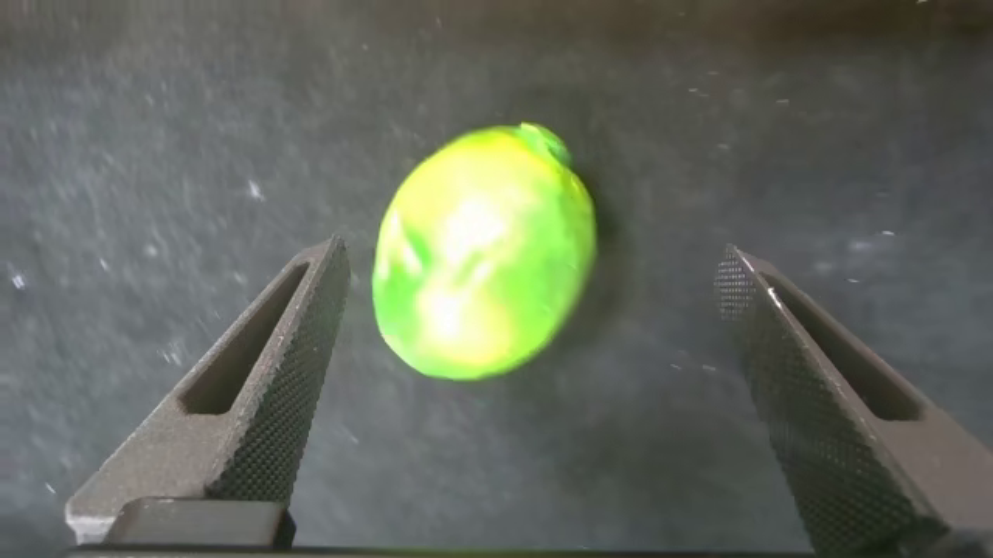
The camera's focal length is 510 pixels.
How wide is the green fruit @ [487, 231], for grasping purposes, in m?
0.06 m

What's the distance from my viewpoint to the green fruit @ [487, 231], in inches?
5 in

